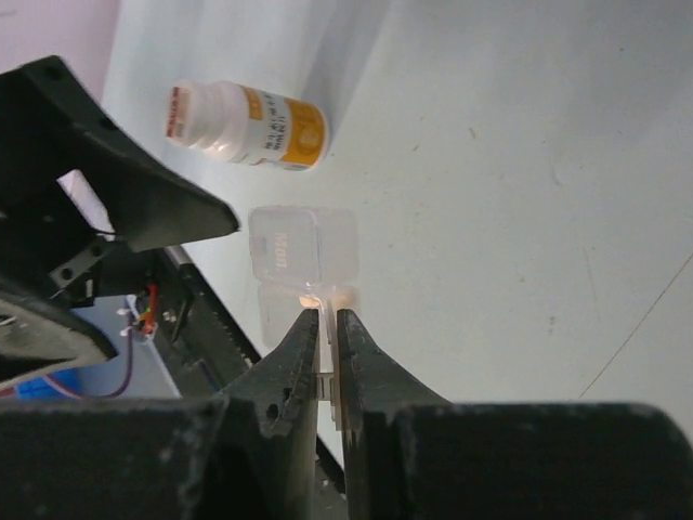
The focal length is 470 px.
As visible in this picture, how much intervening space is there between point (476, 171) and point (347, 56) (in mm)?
133

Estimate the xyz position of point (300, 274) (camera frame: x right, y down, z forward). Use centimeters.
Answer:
(-1.7, 0.5, 16.9)

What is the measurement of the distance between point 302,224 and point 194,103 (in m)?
0.145

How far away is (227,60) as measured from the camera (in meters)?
0.424

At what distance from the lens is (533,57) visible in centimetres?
23.5

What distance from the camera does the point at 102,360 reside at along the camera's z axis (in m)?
0.150

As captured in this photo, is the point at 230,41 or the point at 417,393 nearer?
the point at 417,393

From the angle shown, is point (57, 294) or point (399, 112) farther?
point (399, 112)

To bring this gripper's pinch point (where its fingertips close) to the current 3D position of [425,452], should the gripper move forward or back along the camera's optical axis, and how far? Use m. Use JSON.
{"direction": "back", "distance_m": 0.116}

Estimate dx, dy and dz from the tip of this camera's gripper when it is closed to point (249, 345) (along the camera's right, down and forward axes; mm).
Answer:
(-82, 59, 270)

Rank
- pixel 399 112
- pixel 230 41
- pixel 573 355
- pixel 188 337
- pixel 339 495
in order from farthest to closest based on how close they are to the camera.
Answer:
1. pixel 188 337
2. pixel 230 41
3. pixel 339 495
4. pixel 399 112
5. pixel 573 355

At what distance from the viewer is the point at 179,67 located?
1.597 feet

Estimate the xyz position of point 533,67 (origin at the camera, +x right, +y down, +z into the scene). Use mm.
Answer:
(94, -96, 236)

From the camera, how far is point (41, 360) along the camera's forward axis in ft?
0.532

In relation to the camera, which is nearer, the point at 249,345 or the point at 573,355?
the point at 573,355

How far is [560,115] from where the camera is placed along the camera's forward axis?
0.228 metres

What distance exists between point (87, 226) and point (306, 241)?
0.145 m

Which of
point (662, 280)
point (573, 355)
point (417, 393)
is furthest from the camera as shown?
point (573, 355)

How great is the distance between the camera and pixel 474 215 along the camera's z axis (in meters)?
0.260

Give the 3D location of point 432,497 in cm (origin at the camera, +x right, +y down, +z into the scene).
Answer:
(0.6, 1.6, 3.1)

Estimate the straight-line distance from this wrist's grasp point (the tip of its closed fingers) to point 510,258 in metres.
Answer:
0.135

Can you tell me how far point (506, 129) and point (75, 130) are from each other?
212mm

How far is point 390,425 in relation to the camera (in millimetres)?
39

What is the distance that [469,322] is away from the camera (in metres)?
0.264

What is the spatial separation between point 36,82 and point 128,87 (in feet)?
1.397

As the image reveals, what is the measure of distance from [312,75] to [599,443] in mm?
351

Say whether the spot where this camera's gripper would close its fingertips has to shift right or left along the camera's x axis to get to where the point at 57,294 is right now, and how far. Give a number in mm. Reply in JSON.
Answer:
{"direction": "left", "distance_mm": 130}
